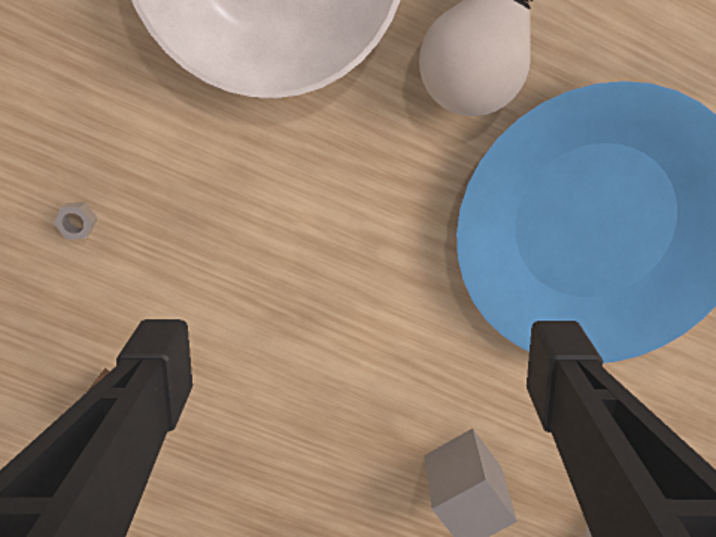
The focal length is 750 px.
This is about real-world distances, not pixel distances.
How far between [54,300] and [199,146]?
5.35 inches

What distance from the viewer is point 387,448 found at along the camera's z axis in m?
0.500

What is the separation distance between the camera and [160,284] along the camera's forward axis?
45.7cm

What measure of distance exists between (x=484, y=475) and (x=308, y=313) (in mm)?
144

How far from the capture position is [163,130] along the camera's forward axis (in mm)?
422

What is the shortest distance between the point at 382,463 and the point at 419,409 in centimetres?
4.8

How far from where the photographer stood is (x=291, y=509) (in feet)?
1.702

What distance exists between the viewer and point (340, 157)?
0.428 meters

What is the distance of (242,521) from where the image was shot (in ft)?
1.714

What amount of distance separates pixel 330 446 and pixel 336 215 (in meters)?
0.162

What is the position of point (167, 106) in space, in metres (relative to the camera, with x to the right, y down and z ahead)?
(-0.106, -0.090, 0.417)

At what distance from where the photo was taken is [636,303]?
0.452 m

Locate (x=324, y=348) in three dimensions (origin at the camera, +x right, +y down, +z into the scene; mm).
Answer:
(-21, 51, 473)

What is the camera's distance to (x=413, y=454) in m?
0.502
